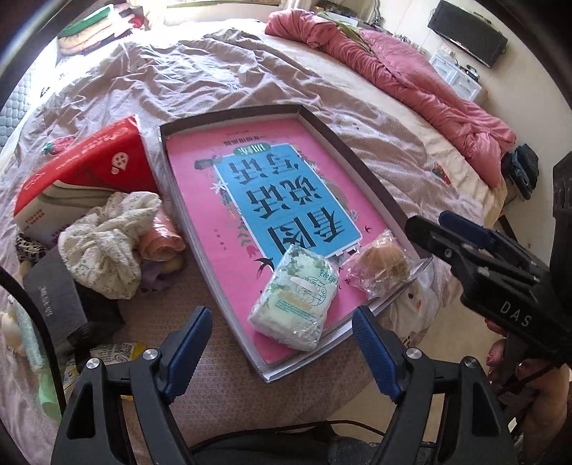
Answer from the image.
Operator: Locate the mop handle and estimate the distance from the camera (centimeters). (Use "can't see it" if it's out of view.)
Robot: can't see it
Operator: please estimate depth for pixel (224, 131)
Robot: 26.4 centimetres
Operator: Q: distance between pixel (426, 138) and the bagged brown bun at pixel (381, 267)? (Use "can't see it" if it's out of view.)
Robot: 50.3 centimetres
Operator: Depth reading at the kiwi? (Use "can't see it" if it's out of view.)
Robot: can't see it
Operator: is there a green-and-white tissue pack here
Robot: yes
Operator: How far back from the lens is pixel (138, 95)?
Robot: 28.7 centimetres
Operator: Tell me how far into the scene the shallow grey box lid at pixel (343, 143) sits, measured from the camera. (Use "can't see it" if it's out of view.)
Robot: 27.1 centimetres
